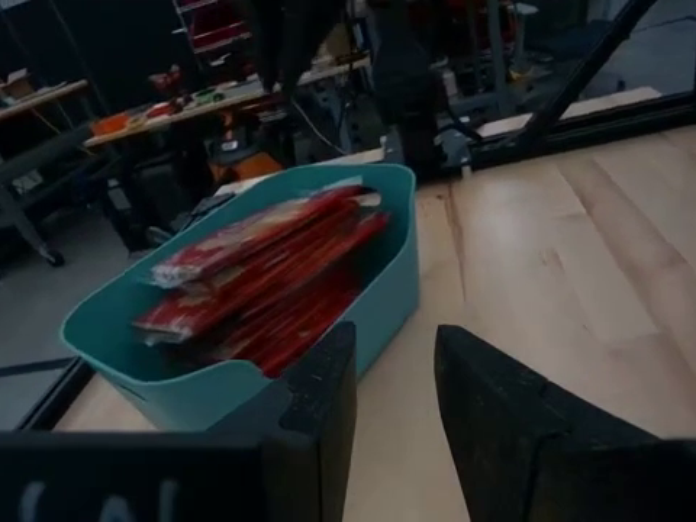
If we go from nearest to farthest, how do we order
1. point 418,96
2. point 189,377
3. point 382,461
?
point 189,377, point 382,461, point 418,96

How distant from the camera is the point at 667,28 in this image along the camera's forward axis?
361.4 cm

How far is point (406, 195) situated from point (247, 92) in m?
2.57

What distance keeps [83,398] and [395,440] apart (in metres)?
0.33

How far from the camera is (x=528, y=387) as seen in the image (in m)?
0.07

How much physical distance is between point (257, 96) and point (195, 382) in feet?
8.51

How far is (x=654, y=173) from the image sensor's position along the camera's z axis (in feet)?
1.66

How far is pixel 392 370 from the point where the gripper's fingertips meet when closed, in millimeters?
271

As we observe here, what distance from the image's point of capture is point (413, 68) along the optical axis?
576mm

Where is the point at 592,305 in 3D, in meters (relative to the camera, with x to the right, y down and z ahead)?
(0.196, 0.035, 0.369)

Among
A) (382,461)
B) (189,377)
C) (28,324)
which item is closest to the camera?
(189,377)

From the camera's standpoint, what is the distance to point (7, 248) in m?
3.33

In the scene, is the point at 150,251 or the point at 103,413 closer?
the point at 103,413

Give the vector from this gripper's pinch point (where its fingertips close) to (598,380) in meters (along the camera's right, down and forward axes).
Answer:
(0.156, 0.061, 0.200)

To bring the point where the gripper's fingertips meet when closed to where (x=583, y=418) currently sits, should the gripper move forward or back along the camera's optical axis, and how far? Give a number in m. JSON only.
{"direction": "back", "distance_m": 0.048}

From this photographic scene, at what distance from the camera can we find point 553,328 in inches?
14.20

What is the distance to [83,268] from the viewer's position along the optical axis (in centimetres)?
299.3

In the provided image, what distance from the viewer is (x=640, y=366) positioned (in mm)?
309

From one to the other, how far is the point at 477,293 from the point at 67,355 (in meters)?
2.30

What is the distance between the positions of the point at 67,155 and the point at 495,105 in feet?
10.10

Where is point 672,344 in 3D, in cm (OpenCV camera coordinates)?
(22.5, 5.8, 31.6)

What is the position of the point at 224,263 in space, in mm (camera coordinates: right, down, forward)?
(-90, 2, 343)

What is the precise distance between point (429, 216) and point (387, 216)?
0.15m

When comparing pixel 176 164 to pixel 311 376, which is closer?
pixel 311 376

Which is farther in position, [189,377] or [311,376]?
[189,377]

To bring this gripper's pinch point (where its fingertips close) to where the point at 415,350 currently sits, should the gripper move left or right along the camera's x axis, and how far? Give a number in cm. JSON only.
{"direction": "right", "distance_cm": 4.2}

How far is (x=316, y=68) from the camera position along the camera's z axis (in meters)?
2.61
